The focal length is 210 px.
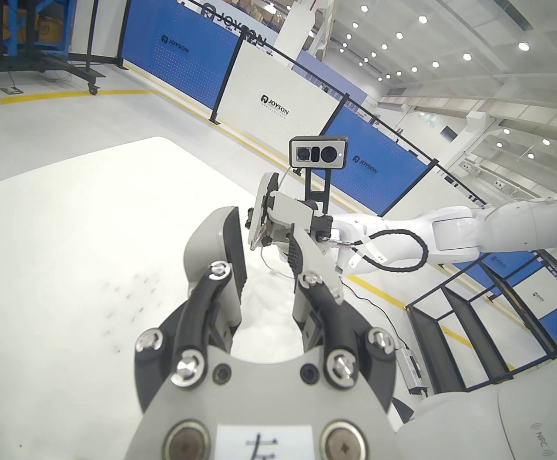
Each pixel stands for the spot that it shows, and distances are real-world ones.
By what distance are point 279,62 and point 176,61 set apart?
4.434ft

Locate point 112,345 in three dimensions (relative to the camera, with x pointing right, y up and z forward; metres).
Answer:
(-0.177, -0.128, 0.222)

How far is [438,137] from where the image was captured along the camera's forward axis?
212.04 inches

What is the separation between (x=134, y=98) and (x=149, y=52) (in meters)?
0.871

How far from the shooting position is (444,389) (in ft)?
4.622

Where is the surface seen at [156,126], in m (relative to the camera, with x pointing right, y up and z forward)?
(-1.177, 1.073, 2.088)

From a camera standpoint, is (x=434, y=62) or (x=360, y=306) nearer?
(x=360, y=306)

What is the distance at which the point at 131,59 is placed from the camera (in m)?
2.638

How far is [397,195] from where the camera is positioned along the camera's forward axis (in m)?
3.133

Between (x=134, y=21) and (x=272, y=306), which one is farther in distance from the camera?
(x=134, y=21)

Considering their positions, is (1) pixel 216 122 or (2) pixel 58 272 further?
(1) pixel 216 122

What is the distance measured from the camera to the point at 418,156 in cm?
284.5

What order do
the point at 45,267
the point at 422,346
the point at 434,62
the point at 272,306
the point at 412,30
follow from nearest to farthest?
the point at 45,267 → the point at 272,306 → the point at 422,346 → the point at 412,30 → the point at 434,62

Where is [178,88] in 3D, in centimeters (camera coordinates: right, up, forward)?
(-126.6, 196.4, 276.6)

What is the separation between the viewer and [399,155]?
2808 mm

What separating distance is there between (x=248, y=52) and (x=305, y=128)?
1142 mm

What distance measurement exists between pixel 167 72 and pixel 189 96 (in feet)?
1.222

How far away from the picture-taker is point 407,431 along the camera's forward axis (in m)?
0.353

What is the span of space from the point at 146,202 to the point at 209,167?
260 millimetres

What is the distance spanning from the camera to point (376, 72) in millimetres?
6447

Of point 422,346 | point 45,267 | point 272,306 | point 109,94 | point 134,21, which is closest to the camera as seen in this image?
point 45,267

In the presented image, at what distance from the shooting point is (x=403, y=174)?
2939mm

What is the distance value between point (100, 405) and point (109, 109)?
2.550 meters
